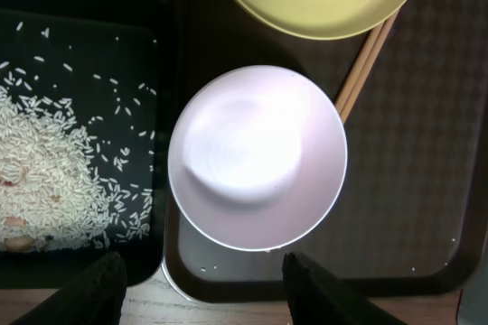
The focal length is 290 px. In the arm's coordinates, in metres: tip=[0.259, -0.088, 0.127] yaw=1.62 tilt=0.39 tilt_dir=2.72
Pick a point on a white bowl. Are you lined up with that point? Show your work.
White bowl: at (258, 158)
Where the gripper would land: (173, 199)
Gap right in the picture: about 0.070 m
Gap up in the picture: about 0.023 m
Picture right, in the arm's axes = (cos(yaw), sin(yaw)) = (cos(1.62), sin(1.62)) = (-0.049, 0.999)
Picture up, in the arm's axes = (-sin(yaw), cos(yaw)) = (-0.999, -0.049)
Move = gap right * picture right + gap up * picture up = 0.070 * (-0.049, 0.999) + 0.023 * (-0.999, -0.049) = (-0.026, 0.069) m
Target = tip + move = (0.259, -0.088) + (-0.026, 0.069) = (0.233, -0.019) m
Distance to move = sqrt((-0.026)^2 + 0.069^2) = 0.074 m
Lined up (within 0.02 m)? 0.074 >= 0.02, so no
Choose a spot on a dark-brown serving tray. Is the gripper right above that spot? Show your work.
Dark-brown serving tray: at (417, 181)
Where the gripper would land: (173, 199)
Gap right in the picture: about 0.222 m
Gap up in the picture: about 0.000 m
Picture right, in the arm's axes = (cos(yaw), sin(yaw)) = (cos(1.62), sin(1.62)) = (-0.049, 0.999)
Picture up, in the arm's axes = (-sin(yaw), cos(yaw)) = (-0.999, -0.049)
Move = gap right * picture right + gap up * picture up = 0.222 * (-0.049, 0.999) + 0.000 * (-0.999, -0.049) = (-0.011, 0.222) m
Target = tip + move = (0.259, -0.088) + (-0.011, 0.222) = (0.248, 0.134) m
Distance to move = sqrt((-0.011)^2 + 0.222^2) = 0.222 m
Lined up (within 0.02 m)? 0.222 >= 0.02, so no
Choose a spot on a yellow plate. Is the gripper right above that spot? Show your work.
Yellow plate: at (318, 13)
Where the gripper would land: (173, 199)
Gap right in the picture: about 0.115 m
Gap up in the picture: about 0.135 m
Picture right, in the arm's axes = (cos(yaw), sin(yaw)) = (cos(1.62), sin(1.62)) = (-0.049, 0.999)
Picture up, in the arm's axes = (-sin(yaw), cos(yaw)) = (-0.999, -0.049)
Move = gap right * picture right + gap up * picture up = 0.115 * (-0.049, 0.999) + 0.135 * (-0.999, -0.049) = (-0.141, 0.108) m
Target = tip + move = (0.259, -0.088) + (-0.141, 0.108) = (0.118, 0.020) m
Distance to move = sqrt((-0.141)^2 + 0.108^2) = 0.178 m
Lined up (within 0.02 m)? 0.178 >= 0.02, so no
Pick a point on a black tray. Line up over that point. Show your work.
Black tray: at (37, 265)
Where the gripper would land: (173, 199)
Gap right in the picture: about -0.094 m
Gap up in the picture: about -0.051 m
Picture right, in the arm's axes = (cos(yaw), sin(yaw)) = (cos(1.62), sin(1.62)) = (-0.049, 0.999)
Picture up, in the arm's axes = (-sin(yaw), cos(yaw)) = (-0.999, -0.049)
Move = gap right * picture right + gap up * picture up = -0.094 * (-0.049, 0.999) + (-0.051) * (-0.999, -0.049) = (0.056, -0.091) m
Target = tip + move = (0.259, -0.088) + (0.056, -0.091) = (0.315, -0.179) m
Distance to move = sqrt(0.056^2 + (-0.091)^2) = 0.107 m
Lined up before the move (within 0.02 m)? 0.107 >= 0.02, so no
